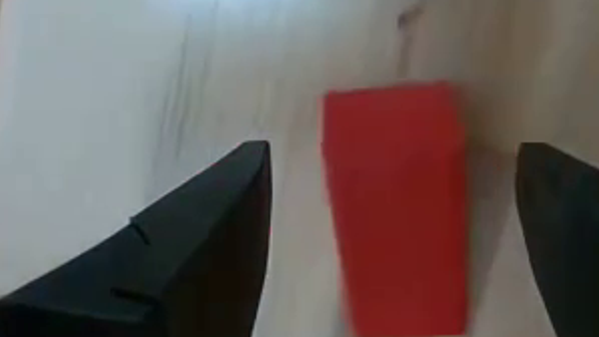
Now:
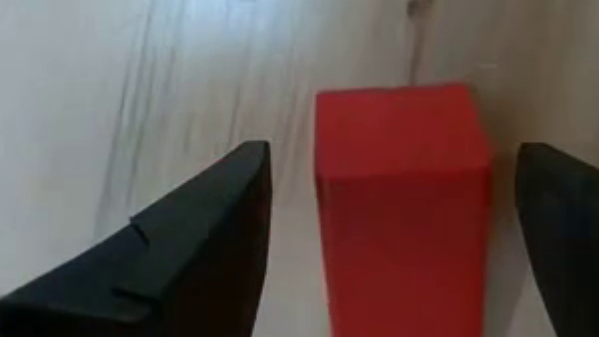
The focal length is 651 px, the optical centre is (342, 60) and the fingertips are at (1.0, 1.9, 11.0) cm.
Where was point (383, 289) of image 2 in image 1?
[382, 249]
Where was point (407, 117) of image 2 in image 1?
[398, 110]
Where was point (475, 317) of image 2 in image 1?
[458, 269]
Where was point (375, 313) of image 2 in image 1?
[376, 268]
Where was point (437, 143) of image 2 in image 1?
[422, 133]
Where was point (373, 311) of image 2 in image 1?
[374, 267]
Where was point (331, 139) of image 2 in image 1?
[335, 130]
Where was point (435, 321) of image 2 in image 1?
[425, 273]
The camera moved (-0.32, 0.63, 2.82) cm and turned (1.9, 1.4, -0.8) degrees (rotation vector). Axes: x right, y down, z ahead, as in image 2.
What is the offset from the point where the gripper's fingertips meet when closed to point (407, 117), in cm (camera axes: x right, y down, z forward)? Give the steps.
Match in image 1: (398, 110)
Lens distortion: small
Without the rotation = (398, 110) rotated by (-1.9, -1.4, 0.8) degrees = (381, 132)
Shift in x = 381 - 407 = -26 px
Pixels from centre = 381 - 342 = 39 px
Depth = (focal length * move right - pixels from centre * move ahead) / shift = (651 * (-0.32) - 39 * 2.82) / (-26) = (-208.32 - 109.98) / (-26) = -318.3 / (-26) = 12.2 cm
Right of the camera = (x - centre x) * depth / focal length = (407 - 342) * 12.2 / 651 = 1.2 cm
Down from the camera = (y - centre y) * depth / focal length = (117 - 60) * 12.2 / 651 = 1.1 cm
Offset = (right, down, depth) - fingertips = (1.2, 1.1, 12.2) - (1.0, 1.9, 11.0) = (0.2, -0.8, 1.2) cm
Between the fingers? maybe
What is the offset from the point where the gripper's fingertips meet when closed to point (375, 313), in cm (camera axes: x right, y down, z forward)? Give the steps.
Match in image 1: (376, 268)
Lens distortion: small
Without the rotation = (376, 268) rotated by (-1.9, -1.4, 0.8) degrees = (357, 292)
Shift in y = 292 - 313 = -21 px
Pixels from centre = 292 - 60 = 232 px
Depth = (focal length * move down - pixels from centre * move ahead) / shift = (651 * 0.63 - 232 * 2.82) / (-21) = (410.13 - 654.24) / (-21) = -244.11 / (-21) = 11.6 cm
Right of the camera = (x - centre x) * depth / focal length = (375 - 342) * 11.6 / 651 = 0.6 cm
Down from the camera = (y - centre y) * depth / focal length = (313 - 60) * 11.6 / 651 = 4.5 cm
Offset = (right, down, depth) - fingertips = (0.6, 4.5, 11.6) - (1.0, 1.9, 11.0) = (-0.4, 2.6, 0.6) cm
Between the fingers? no
